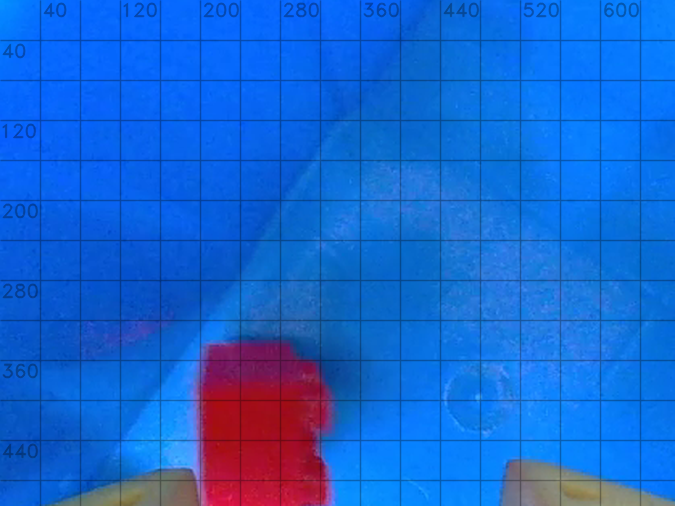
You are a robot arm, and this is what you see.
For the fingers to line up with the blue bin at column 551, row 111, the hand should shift 4.8cm to the right.
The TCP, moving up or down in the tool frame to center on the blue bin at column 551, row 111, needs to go 4.0cm up.
